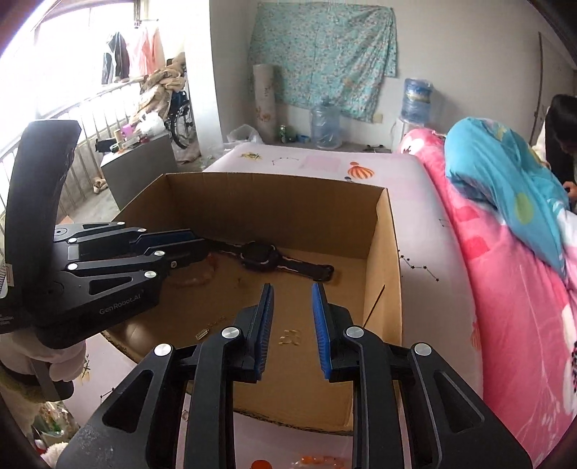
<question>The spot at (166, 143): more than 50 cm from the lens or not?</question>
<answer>yes</answer>
